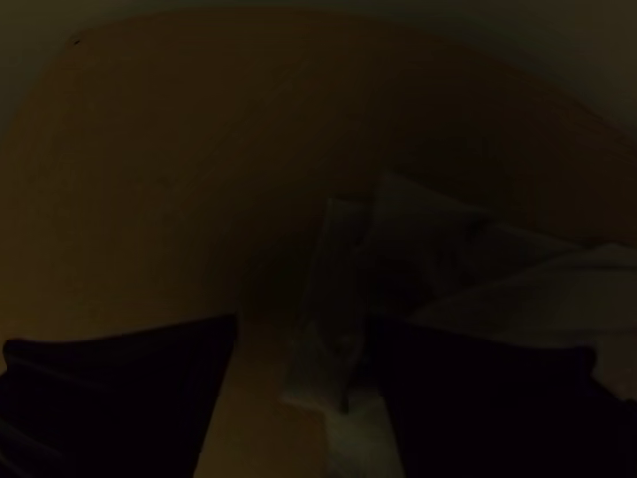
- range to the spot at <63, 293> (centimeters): 11.4
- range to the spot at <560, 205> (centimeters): 17.5
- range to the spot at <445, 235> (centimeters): 13.1
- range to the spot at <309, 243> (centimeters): 14.1
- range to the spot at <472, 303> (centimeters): 12.6
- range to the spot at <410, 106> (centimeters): 18.3
